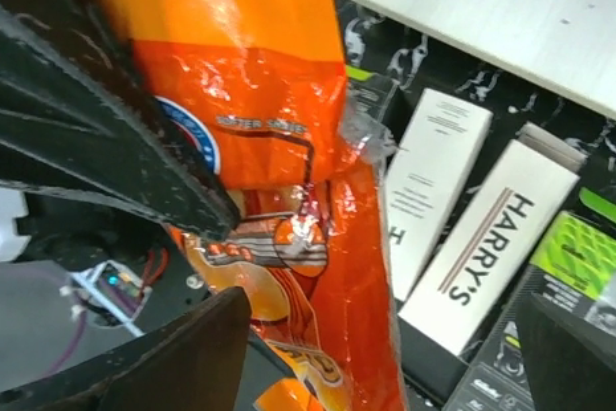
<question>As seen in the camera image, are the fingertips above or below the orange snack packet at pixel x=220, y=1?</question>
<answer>below</answer>
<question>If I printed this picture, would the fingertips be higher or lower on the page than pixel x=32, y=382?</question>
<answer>higher</answer>
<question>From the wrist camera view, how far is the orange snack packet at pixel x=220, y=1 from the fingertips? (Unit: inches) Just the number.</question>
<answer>3.5</answer>
